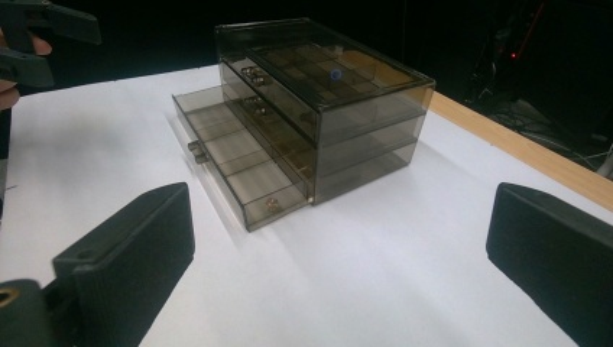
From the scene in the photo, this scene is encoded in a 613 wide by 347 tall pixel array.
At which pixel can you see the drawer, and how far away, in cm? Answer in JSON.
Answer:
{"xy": [239, 164], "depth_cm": 34.9}

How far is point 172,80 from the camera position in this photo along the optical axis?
509 mm

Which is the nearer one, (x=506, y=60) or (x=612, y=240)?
(x=612, y=240)

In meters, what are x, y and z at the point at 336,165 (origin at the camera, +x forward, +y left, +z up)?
(0.287, -0.027, 0.007)

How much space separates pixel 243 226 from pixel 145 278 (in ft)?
0.717

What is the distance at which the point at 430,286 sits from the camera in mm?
245

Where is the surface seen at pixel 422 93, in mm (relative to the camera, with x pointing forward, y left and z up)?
(297, -110, 76)

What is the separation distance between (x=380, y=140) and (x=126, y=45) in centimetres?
60.8

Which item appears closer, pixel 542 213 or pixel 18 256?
pixel 542 213

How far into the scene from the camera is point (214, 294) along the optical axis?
0.233 metres

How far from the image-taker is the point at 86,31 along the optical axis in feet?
0.996

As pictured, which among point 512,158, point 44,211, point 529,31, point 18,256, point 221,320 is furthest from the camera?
point 529,31

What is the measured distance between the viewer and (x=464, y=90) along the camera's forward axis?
1739mm

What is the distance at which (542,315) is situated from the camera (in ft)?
0.755

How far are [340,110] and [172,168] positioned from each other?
0.660ft

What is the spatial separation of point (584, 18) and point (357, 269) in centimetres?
199.5

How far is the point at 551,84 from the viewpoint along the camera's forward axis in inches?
66.29

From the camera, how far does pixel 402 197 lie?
0.323 m
